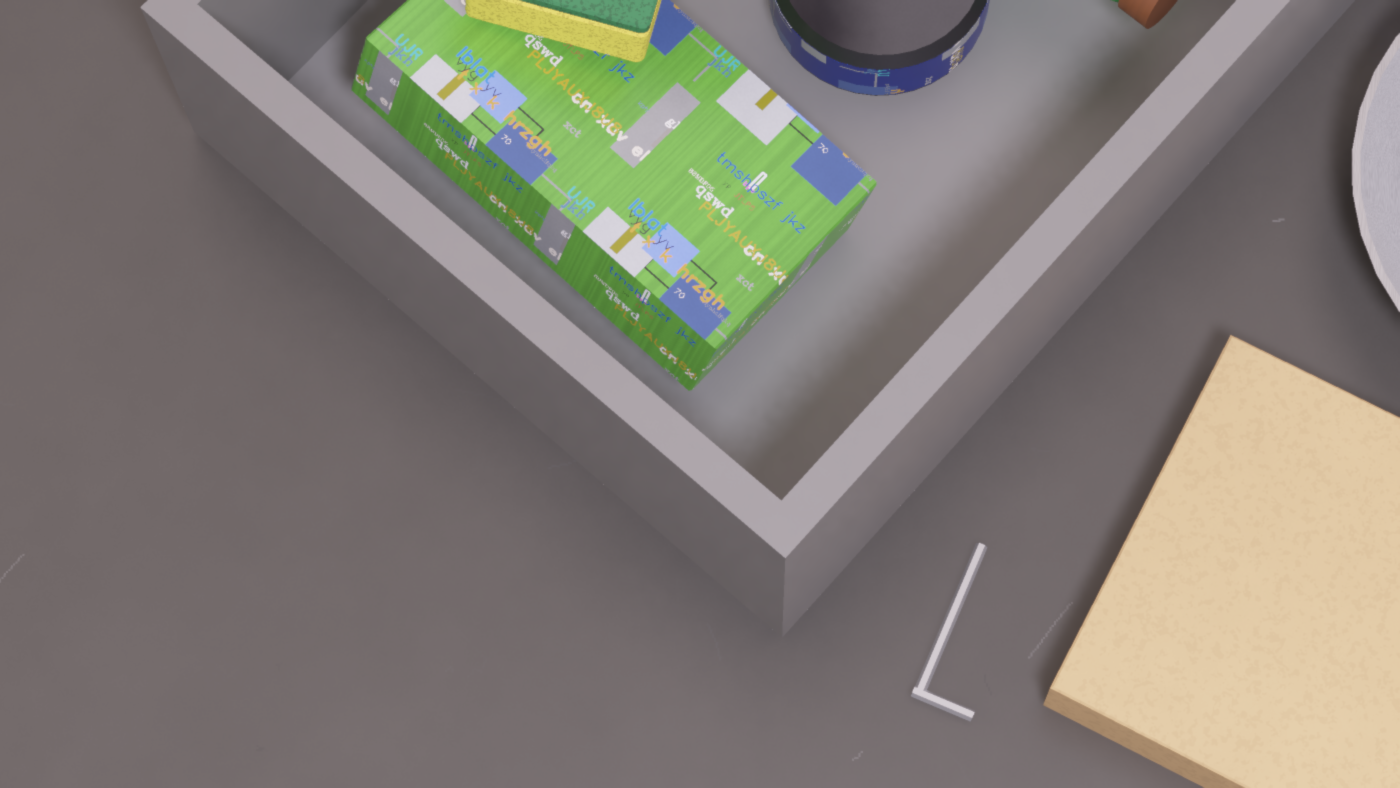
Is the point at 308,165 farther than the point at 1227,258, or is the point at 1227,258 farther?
the point at 1227,258

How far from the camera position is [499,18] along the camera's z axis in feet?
4.04

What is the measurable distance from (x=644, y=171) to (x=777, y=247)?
55 mm

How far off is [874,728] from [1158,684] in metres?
0.10

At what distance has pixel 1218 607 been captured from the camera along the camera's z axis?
47.94 inches

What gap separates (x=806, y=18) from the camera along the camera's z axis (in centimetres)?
127.8

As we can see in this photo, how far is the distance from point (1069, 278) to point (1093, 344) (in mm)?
69

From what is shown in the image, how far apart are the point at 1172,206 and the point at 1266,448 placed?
112 millimetres

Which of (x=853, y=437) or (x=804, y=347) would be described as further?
(x=804, y=347)

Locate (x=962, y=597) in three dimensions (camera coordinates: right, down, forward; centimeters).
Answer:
(9.6, 7.4, 124.8)

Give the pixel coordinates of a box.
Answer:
(623, 167)

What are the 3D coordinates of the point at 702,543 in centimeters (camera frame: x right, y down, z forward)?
(0.1, 5.3, 121.8)

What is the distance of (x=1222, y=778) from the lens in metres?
1.20

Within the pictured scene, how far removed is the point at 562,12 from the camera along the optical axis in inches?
47.88

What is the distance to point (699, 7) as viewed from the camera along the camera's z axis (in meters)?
1.32

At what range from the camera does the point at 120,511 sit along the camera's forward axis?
126.6 centimetres

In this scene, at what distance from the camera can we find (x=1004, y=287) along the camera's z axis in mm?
1160
